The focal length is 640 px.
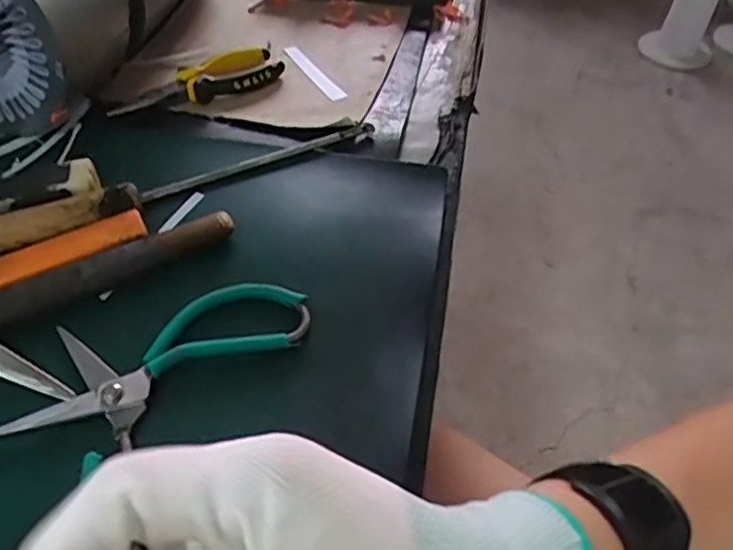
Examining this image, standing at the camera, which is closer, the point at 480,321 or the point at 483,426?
the point at 483,426

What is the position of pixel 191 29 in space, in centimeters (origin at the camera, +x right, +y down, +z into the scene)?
(-19.5, -27.4, 71.1)

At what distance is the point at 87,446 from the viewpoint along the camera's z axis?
330 millimetres

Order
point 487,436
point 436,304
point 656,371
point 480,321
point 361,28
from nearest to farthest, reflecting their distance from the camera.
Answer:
point 436,304 → point 361,28 → point 487,436 → point 656,371 → point 480,321

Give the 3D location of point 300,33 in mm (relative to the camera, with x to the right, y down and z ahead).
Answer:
(-67, -244, 647)

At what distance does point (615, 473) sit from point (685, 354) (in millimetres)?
1363

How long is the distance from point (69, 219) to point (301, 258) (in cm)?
15.7

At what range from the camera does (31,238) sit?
41.9 centimetres

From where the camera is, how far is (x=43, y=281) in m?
0.39

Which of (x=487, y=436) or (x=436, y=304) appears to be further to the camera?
(x=487, y=436)

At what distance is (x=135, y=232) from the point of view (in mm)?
419

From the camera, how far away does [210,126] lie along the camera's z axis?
1.791ft

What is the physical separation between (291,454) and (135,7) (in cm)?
50.6

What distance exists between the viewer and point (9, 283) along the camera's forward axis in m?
0.39

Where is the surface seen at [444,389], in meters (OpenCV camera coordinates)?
(0.161, 0.236, 1.336)

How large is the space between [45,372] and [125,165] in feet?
0.71

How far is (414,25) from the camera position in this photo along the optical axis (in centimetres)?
68.2

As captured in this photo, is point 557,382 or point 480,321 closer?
point 557,382

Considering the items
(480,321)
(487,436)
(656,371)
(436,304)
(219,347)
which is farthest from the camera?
(480,321)

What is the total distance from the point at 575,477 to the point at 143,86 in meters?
0.49

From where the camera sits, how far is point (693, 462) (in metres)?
0.29

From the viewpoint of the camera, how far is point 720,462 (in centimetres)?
28.3

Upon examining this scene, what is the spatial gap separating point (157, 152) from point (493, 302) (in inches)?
48.23
